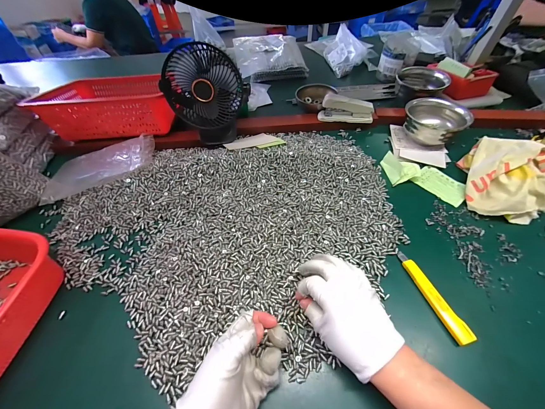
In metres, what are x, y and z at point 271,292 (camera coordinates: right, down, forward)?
(-0.002, 0.124, 0.329)

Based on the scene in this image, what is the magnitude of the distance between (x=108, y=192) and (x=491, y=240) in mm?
670

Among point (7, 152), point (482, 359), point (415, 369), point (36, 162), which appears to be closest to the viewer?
point (415, 369)

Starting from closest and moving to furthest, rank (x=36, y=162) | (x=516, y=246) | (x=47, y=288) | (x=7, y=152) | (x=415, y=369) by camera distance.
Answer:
1. (x=415, y=369)
2. (x=47, y=288)
3. (x=516, y=246)
4. (x=7, y=152)
5. (x=36, y=162)

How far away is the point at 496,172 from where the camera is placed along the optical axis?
403 mm

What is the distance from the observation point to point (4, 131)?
0.453 metres

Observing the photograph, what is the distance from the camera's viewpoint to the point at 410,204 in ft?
1.397

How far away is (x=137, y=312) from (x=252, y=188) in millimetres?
267

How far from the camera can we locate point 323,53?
0.843m

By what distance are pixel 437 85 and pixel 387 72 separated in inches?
6.03

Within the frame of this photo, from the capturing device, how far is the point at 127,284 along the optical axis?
351mm

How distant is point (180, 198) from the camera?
44.0 cm

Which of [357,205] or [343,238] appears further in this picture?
[357,205]

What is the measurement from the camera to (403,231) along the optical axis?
39.0cm

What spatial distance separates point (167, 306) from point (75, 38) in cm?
229.4

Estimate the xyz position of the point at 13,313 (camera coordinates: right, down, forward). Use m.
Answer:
(-0.308, 0.129, 0.277)

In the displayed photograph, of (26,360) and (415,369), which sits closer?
(415,369)

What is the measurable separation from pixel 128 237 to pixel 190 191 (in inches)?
5.14

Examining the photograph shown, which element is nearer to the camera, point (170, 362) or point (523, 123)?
point (170, 362)

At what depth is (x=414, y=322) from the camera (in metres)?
0.307

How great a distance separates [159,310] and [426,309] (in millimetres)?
366

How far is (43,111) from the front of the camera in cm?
49.4

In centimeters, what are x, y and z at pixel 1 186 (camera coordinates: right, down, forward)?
(-45.5, -3.0, 39.2)
